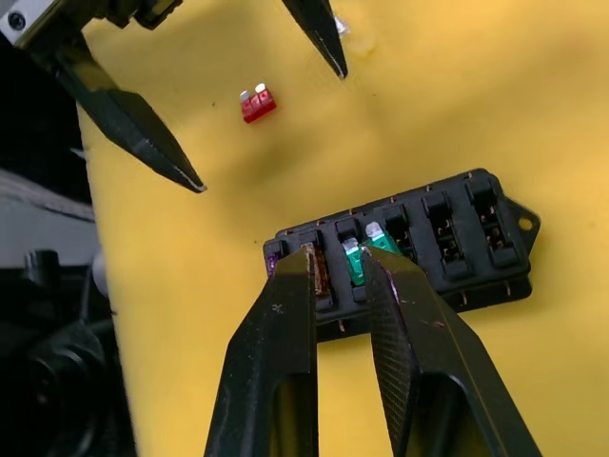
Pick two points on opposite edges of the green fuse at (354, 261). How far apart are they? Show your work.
True size ≈ 1.7 cm
Edges: (349, 238), (360, 285)
Size in pixels = √((360 - 349)² + (285 - 238)²) = 48 px
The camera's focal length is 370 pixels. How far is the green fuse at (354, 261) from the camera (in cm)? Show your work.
Depth = focal length · true size / size in pixels = 370 · 1.7 / 48 = 13.1 cm
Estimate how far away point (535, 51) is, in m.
0.15
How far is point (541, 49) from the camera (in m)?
0.14
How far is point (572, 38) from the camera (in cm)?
14.2
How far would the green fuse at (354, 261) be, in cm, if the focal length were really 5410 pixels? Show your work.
Depth = focal length · true size / size in pixels = 5410 · 1.7 / 48 = 191.6 cm
